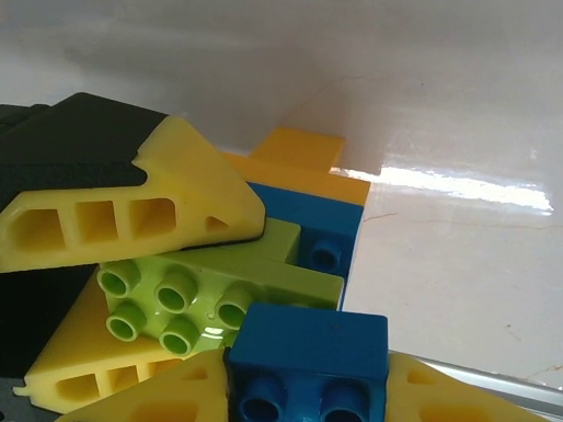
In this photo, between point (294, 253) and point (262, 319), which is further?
point (294, 253)

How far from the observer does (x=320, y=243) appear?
12.1cm

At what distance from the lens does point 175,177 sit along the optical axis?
0.327ft

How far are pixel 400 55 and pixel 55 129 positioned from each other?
0.405 feet

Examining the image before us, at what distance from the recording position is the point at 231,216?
10.9 centimetres

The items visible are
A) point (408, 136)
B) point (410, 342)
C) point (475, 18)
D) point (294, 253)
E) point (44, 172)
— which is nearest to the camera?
point (44, 172)

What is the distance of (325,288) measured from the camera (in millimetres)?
103

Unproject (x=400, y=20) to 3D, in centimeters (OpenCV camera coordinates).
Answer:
(4.5, -7.1, 16.0)

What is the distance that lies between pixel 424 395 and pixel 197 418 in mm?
38

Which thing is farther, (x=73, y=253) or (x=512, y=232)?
(x=512, y=232)

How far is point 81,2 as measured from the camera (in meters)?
0.197

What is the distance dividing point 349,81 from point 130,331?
12.4cm

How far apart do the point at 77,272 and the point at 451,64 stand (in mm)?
154

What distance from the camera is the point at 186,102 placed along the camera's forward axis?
0.204 meters

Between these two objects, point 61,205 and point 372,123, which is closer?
point 61,205

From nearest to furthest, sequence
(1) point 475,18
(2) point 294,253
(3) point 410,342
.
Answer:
1. (2) point 294,253
2. (1) point 475,18
3. (3) point 410,342

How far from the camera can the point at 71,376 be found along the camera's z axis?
4.56 inches

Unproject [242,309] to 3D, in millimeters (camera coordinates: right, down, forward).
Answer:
(-9, 23, 102)

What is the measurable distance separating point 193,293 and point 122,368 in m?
0.041

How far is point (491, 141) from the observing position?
0.556 ft

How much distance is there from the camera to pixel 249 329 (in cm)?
9.1

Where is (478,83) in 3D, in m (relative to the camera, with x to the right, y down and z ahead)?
(0.075, -0.049, 0.161)

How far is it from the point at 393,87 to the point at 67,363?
0.484 feet
